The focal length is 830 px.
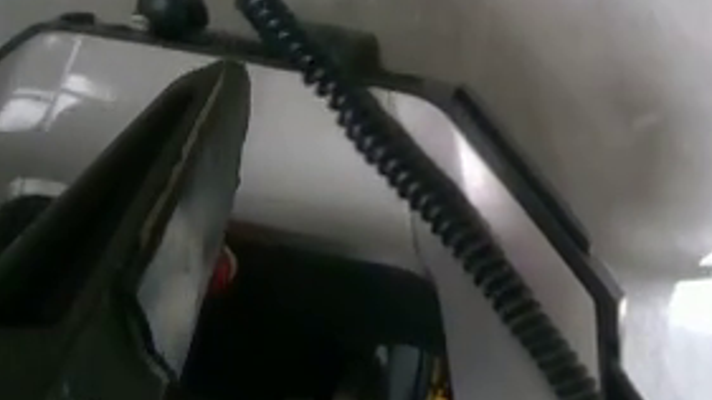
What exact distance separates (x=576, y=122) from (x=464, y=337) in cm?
26.5

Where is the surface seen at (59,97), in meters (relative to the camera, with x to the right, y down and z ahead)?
(-0.162, -0.059, 0.494)

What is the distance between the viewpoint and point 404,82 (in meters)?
0.44

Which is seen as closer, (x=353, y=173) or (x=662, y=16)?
(x=353, y=173)

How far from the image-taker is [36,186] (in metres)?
0.52

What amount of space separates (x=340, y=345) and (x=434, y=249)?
0.10m

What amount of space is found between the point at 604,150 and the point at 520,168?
0.23m

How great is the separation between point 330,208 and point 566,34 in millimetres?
279

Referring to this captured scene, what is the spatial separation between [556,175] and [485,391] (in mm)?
255

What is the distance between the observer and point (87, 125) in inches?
19.44

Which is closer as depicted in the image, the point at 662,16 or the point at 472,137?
the point at 472,137

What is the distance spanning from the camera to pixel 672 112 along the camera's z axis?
24.61 inches

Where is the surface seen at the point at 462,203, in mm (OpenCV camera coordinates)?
(56, 2, 430)

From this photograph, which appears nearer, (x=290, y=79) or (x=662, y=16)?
(x=290, y=79)

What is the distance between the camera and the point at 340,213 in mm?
465

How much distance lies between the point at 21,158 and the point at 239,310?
0.15 meters

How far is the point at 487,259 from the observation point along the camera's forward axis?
0.43m

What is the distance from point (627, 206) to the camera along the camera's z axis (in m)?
0.66

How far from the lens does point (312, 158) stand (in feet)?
1.50

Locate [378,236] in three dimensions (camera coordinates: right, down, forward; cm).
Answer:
(1.4, 1.9, 46.1)

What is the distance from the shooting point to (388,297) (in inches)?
18.75
